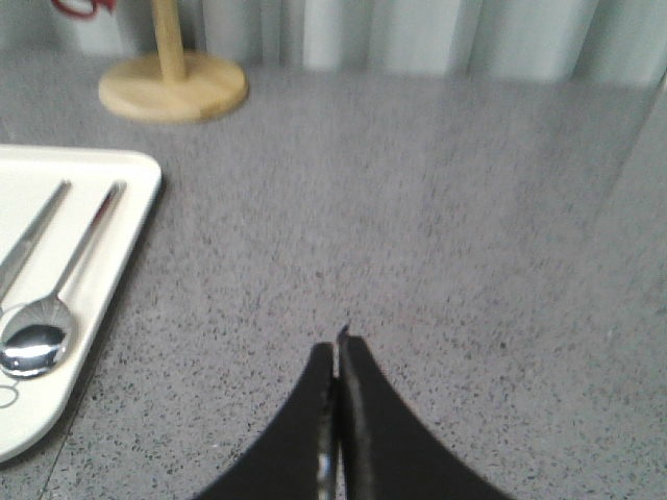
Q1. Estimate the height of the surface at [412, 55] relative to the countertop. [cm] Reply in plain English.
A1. Measured up from the countertop, the surface at [412, 55] is at 2.3 cm.

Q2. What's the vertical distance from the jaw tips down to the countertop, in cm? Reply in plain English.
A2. The tool tip's height over the countertop is 14.7 cm.

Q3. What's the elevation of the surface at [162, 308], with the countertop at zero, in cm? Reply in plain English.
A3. Relative to the countertop, the height of the surface at [162, 308] is 0.0 cm.

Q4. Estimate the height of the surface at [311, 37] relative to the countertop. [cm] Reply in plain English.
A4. Relative to the countertop, the height of the surface at [311, 37] is 3.7 cm.

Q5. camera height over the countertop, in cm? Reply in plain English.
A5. The lens's height over the countertop is 24.6 cm.

